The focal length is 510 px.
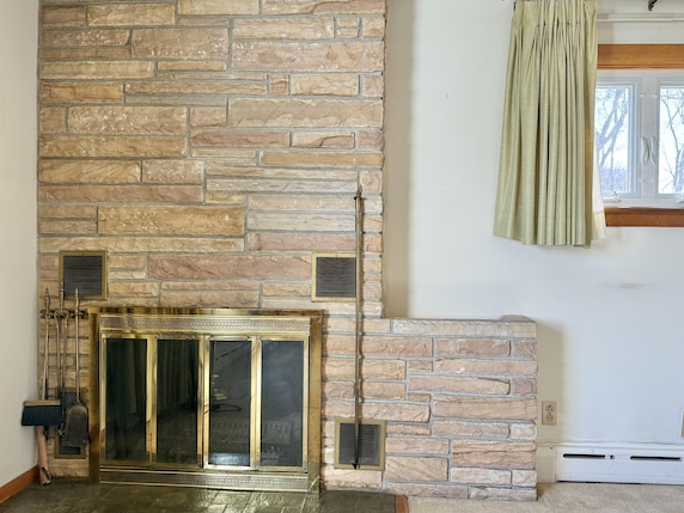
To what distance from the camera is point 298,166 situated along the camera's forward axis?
236 cm

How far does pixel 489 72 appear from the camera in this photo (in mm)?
2495

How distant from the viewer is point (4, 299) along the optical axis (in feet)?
7.35

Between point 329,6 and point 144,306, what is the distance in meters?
1.60

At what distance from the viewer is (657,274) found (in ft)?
8.09

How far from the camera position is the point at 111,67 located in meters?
2.40

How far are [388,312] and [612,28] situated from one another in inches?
69.8

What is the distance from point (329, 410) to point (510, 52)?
186cm

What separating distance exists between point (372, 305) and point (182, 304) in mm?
875

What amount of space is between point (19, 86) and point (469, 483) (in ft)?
8.74

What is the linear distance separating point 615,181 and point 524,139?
1.92ft

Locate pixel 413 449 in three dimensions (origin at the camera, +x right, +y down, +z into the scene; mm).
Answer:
(320, 863, 2307)

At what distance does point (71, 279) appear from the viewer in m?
2.42

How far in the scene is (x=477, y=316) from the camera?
2524 millimetres

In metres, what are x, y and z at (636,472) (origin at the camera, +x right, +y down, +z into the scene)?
(1.42, 1.04, 2.45)

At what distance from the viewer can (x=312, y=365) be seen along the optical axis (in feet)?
7.59

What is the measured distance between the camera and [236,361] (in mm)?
2342

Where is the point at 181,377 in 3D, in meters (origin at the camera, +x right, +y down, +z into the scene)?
(-0.73, 0.55, 2.35)
